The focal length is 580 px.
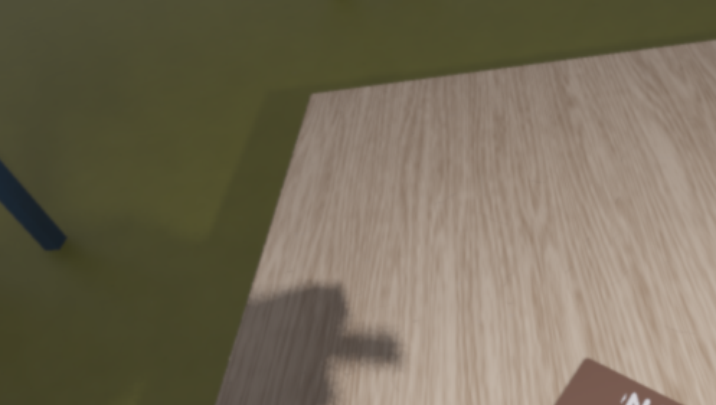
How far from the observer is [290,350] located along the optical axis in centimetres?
41.1

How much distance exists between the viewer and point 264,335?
1.405ft

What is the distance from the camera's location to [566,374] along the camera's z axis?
340mm

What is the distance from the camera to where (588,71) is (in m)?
0.580

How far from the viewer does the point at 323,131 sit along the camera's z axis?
612mm

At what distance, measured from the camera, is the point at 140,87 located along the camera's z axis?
7.692 ft

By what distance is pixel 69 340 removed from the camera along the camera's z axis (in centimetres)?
141.1

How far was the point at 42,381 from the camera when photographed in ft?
4.393
